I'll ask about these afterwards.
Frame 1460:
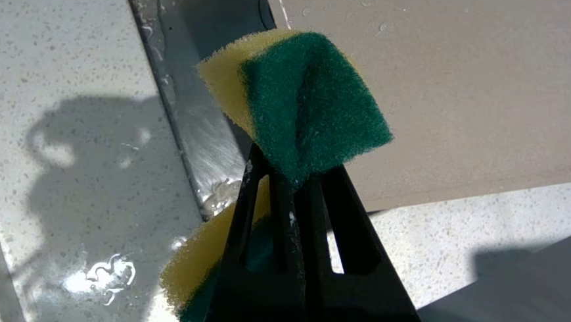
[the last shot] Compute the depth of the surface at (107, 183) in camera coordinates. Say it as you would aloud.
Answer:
Thirty-five centimetres.
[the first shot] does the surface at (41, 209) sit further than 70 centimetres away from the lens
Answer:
No.
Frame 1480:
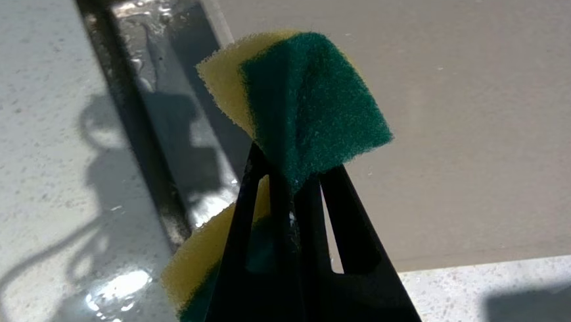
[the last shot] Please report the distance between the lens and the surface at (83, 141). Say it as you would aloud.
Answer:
Thirty-four centimetres.
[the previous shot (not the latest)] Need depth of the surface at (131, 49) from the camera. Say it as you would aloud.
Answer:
Thirty-six centimetres.
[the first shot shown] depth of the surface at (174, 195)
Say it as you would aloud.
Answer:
Thirty-six centimetres.
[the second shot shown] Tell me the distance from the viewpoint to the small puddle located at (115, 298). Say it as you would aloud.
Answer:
Thirty-three centimetres.
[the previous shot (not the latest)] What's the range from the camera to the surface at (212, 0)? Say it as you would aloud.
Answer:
Sixty-one centimetres.
